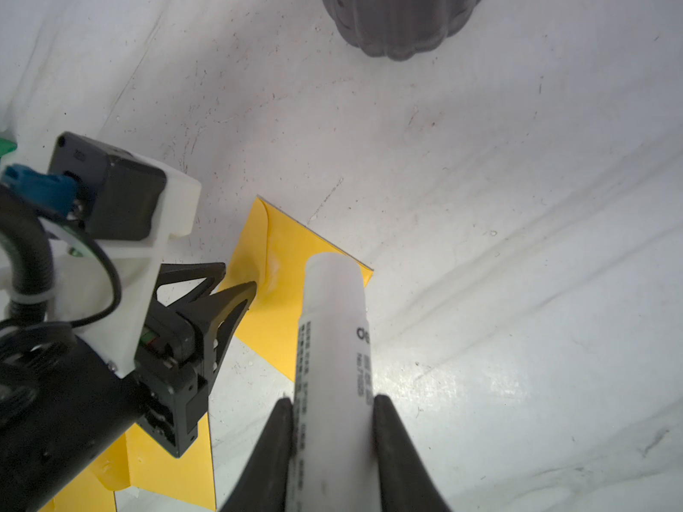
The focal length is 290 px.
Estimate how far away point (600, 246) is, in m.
0.171
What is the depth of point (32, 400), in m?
0.120
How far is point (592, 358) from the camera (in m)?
0.176
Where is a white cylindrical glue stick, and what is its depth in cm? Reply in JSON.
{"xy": [333, 464], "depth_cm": 6.7}
